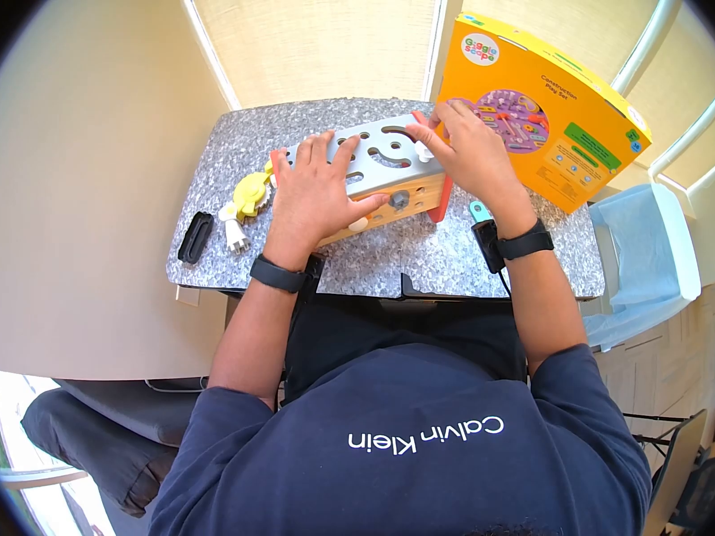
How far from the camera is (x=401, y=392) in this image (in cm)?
25.7

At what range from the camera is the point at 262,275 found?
0.292 metres

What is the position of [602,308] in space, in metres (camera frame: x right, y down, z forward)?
(1.189, 0.193, 0.922)

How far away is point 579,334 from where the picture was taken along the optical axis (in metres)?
0.258

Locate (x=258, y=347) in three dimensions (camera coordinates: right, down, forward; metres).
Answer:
(-0.116, 0.092, 0.298)

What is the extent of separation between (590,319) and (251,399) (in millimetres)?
1086

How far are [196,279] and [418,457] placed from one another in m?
0.486

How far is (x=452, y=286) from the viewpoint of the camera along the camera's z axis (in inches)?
17.94

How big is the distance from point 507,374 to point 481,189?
0.347 m

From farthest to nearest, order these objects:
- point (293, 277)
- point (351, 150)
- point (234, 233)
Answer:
point (234, 233) > point (351, 150) > point (293, 277)

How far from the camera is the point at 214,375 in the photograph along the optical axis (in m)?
0.299

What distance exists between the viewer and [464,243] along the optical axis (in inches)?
18.71

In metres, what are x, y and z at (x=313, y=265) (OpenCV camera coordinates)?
(-0.056, -0.003, 0.342)

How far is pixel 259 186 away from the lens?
1.588 feet

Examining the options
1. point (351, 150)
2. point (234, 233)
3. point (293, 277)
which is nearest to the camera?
point (293, 277)

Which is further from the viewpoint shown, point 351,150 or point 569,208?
point 569,208

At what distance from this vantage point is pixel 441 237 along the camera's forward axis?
0.482 meters

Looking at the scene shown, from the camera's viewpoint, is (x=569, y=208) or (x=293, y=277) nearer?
(x=293, y=277)

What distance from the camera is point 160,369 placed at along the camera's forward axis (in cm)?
68.2

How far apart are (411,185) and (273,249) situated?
0.204m

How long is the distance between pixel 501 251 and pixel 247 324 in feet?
1.031

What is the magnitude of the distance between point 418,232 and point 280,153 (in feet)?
0.899
